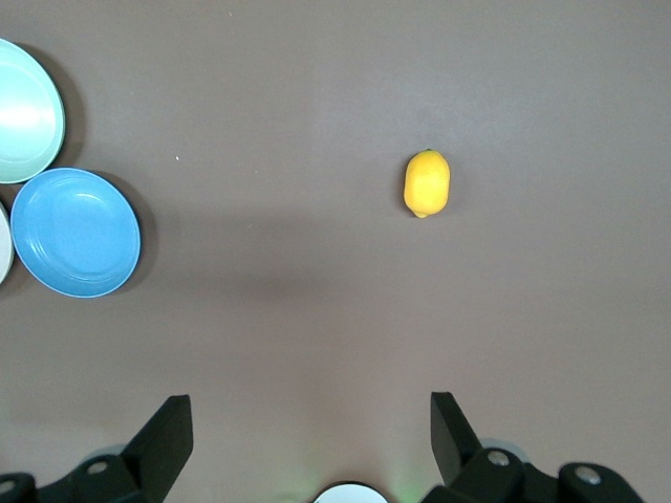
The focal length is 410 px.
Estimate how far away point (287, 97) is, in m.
0.57
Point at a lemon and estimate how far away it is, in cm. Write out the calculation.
Location: (428, 182)
Edges: (426, 150), (426, 217)
Apparent size = 217 − 150 = 67 px
Physical size ≈ 8.9 cm
Distance from the camera = focal length × physical size / apparent size = 410 × 8.9 / 67 = 54.5 cm
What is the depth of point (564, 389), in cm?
64.5
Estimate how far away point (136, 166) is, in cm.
60.0
